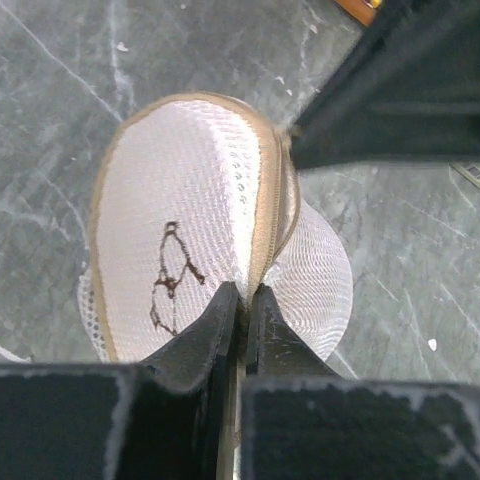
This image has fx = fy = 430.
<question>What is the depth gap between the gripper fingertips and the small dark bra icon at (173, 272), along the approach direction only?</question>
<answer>Around 0.6 inches.</answer>
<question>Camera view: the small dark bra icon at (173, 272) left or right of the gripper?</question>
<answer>Left.</answer>
